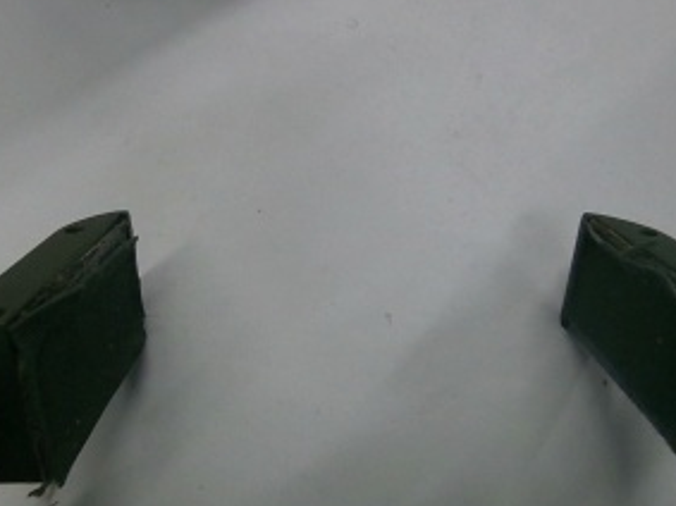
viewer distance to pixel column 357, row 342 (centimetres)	10.1
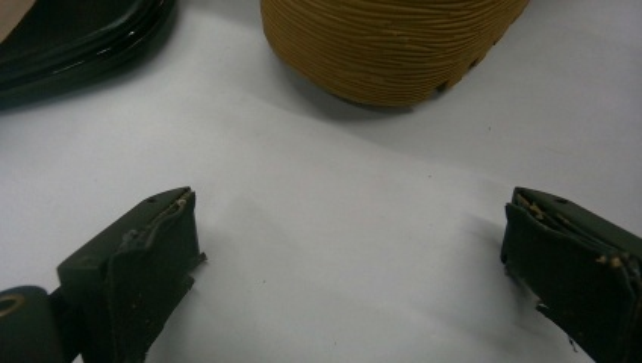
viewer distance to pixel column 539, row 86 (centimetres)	13.0
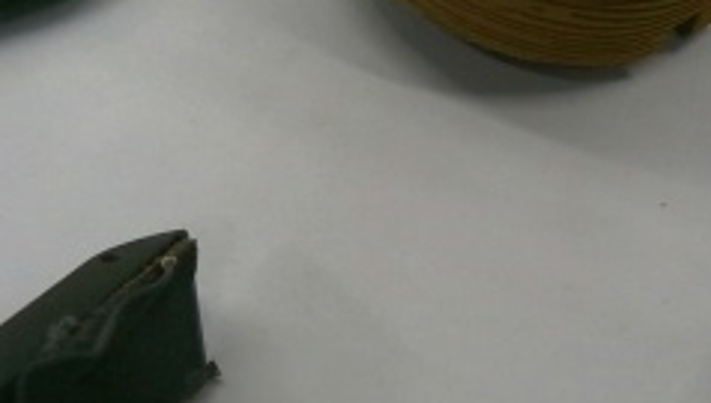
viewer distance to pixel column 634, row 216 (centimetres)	10.4
